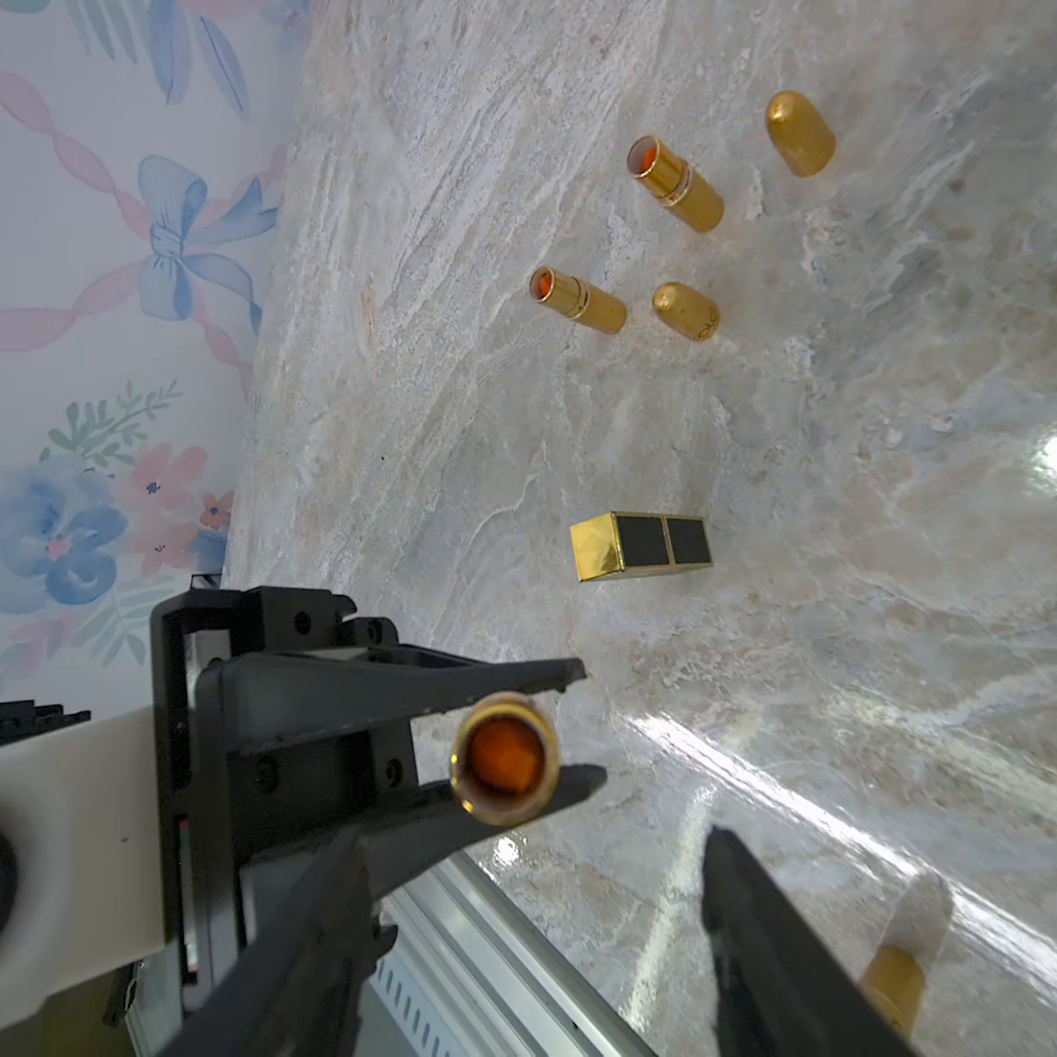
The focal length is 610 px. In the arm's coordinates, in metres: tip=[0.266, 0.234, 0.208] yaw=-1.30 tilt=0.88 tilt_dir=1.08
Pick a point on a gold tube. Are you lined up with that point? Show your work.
Gold tube: pixel (658, 167)
Going straight down, the gripper lands at: (875, 687)
Error right in the picture ~ -0.061 m
Error up in the picture ~ 0.201 m
Picture right, in the arm's axes = (cos(yaw), sin(yaw)) = (cos(-1.30), sin(-1.30)) = (0.267, -0.964)
Picture up, in the arm's axes = (-sin(yaw), cos(yaw)) = (0.964, 0.267)
Move = error right * picture right + error up * picture up = -0.061 * (0.267, -0.964) + 0.201 * (0.964, 0.267) = (0.177, 0.112) m
Target = tip + move = (0.266, 0.234) + (0.177, 0.112) = (0.443, 0.346) m
Distance to move = sqrt(0.177**2 + 0.112**2) = 0.209 m
Lined up (within 0.02 m)? 0.209 >= 0.02, so no
